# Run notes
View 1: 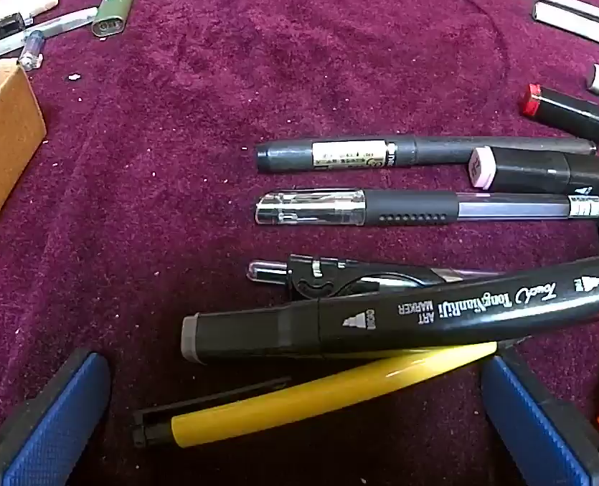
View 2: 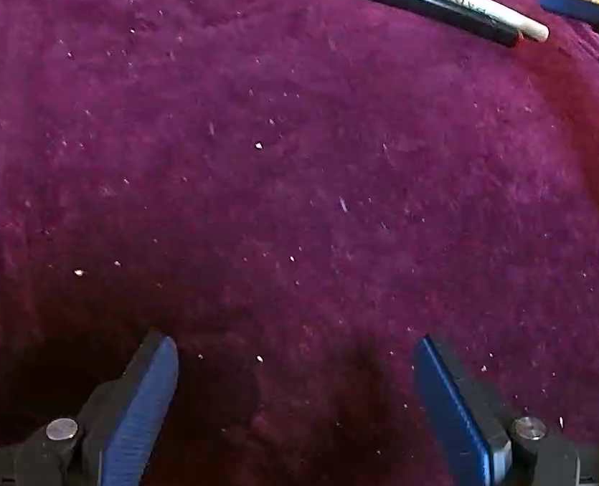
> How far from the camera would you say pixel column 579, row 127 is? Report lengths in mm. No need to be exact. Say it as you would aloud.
two hundred fifty-two millimetres
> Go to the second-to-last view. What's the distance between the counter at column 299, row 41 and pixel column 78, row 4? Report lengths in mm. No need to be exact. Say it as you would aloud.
one hundred sixty-four millimetres
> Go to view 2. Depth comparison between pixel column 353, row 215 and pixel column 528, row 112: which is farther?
pixel column 528, row 112
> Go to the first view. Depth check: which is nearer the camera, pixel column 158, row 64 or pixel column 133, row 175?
pixel column 133, row 175
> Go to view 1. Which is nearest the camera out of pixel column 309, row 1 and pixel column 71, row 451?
pixel column 71, row 451
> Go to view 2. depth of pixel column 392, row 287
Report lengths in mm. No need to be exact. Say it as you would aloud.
one hundred sixty-one millimetres
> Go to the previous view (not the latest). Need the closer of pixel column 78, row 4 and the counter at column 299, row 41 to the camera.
the counter at column 299, row 41
